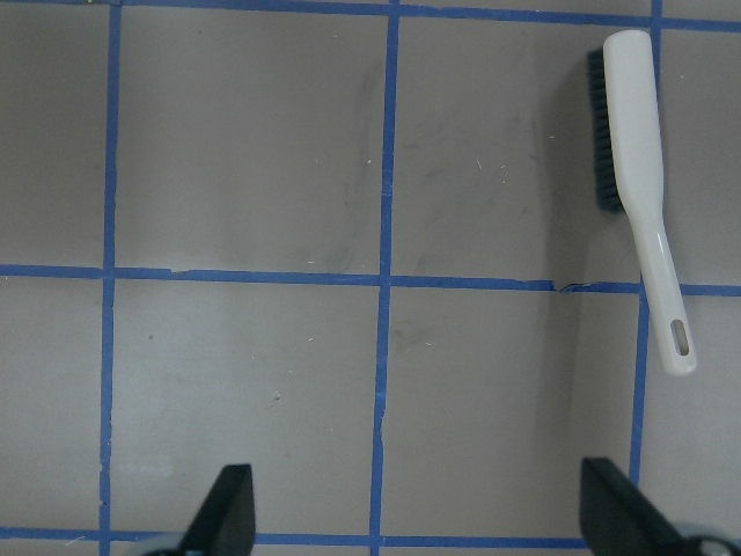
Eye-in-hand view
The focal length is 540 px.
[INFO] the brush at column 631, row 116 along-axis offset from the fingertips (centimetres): 29
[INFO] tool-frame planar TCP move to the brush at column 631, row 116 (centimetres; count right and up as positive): (+19, +16)
